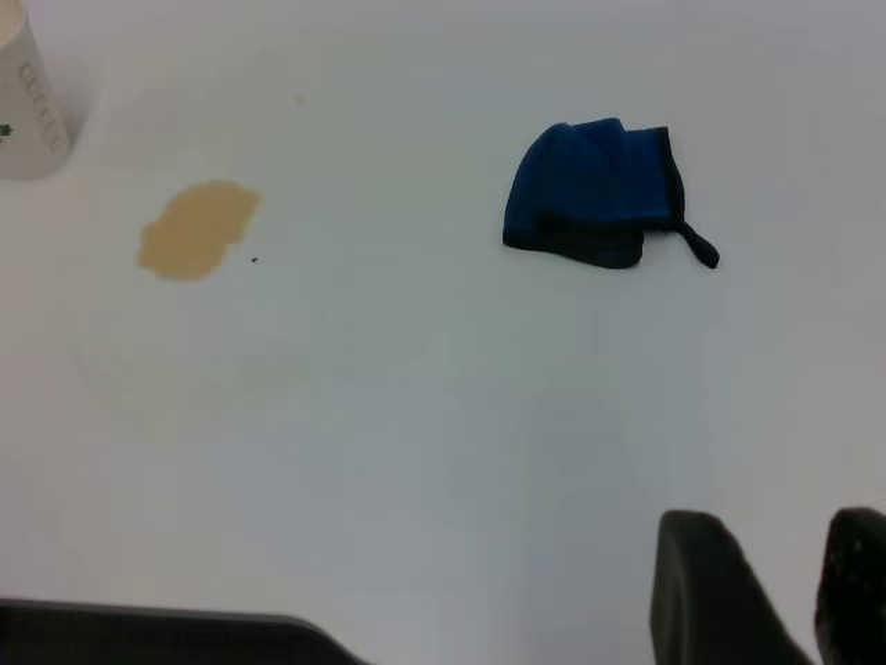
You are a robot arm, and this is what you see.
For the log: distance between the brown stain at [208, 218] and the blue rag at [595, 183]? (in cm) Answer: 29
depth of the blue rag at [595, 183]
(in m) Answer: 0.61
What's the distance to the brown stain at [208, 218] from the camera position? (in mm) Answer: 629
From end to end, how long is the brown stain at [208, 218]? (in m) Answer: 0.10
